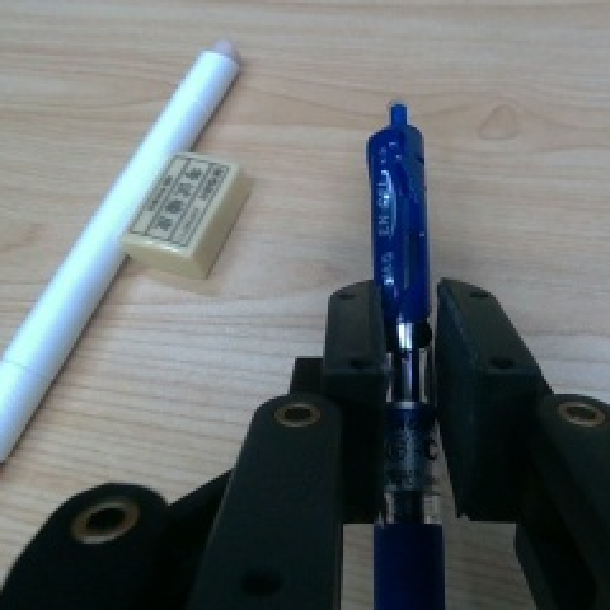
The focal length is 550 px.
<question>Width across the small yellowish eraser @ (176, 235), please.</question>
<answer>about 2.3 cm</answer>
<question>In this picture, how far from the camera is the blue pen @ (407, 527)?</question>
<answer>about 8.5 cm</answer>
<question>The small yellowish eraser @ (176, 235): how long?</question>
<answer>about 3.4 cm</answer>
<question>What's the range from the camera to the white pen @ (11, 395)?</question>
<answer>about 12.9 cm</answer>
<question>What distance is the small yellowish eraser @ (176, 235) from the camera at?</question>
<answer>about 14.3 cm</answer>
